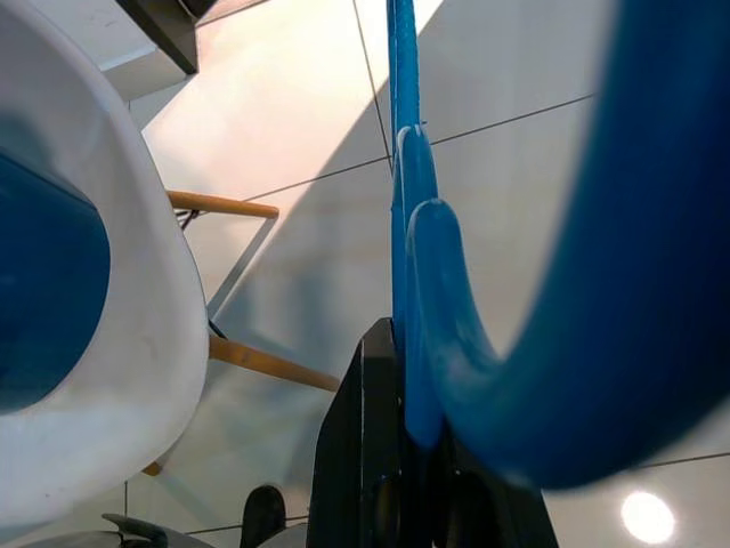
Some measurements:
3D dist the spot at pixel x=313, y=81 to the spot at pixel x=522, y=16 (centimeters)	41
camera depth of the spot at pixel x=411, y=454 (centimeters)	7
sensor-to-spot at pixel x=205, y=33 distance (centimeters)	98
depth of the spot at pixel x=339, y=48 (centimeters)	91
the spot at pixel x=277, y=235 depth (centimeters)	82
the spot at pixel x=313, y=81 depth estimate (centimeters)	90
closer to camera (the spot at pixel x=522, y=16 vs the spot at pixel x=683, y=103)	spot at pixel x=683, y=103
